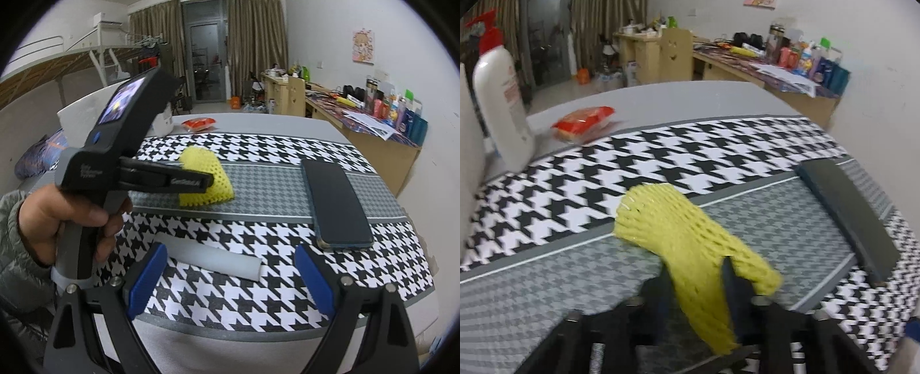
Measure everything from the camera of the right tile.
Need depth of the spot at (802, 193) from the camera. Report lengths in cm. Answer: Approx. 18.6 cm.
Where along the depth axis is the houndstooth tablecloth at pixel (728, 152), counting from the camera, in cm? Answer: Approx. 21.7 cm.
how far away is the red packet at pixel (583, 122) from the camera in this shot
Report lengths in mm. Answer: Approx. 200 mm.
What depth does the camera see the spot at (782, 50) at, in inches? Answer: Approx. 29.7 in.
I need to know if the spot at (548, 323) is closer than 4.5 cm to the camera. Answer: No.
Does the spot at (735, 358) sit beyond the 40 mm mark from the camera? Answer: Yes.
